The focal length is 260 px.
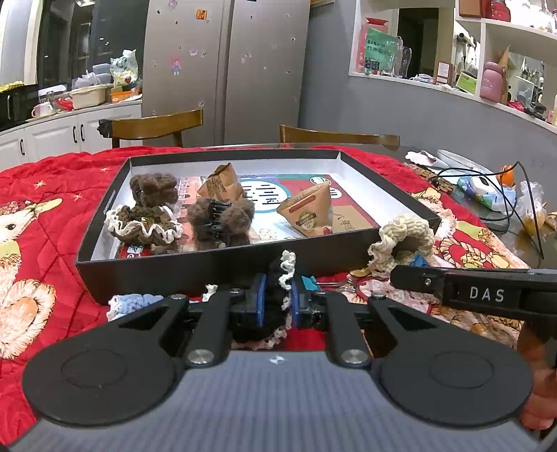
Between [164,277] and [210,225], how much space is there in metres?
0.056

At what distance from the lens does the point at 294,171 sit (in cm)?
38.2

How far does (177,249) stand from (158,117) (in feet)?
3.117

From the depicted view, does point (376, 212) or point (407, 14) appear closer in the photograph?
point (376, 212)

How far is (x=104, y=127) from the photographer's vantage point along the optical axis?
86.4 cm

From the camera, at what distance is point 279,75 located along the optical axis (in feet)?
4.460

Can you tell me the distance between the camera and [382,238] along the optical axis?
198 mm

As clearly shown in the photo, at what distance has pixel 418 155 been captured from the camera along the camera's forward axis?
26.21 inches

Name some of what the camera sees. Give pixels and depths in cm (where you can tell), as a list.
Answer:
- shallow black box (216,271): 16.8 cm
- brown scrunchie (144,223)

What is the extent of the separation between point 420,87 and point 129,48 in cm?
199.4

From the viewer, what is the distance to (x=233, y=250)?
163 millimetres

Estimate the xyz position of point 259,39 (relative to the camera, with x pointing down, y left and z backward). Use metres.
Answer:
(-0.996, 0.105, -1.198)

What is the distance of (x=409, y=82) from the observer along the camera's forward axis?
2.917 feet

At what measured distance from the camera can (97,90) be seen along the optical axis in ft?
4.188

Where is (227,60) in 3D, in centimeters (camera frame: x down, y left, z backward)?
(-84.8, 27.5, -119.2)

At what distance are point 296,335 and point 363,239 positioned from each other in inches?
3.65

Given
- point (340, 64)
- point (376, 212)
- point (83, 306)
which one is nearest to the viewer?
point (83, 306)

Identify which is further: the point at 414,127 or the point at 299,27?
the point at 299,27
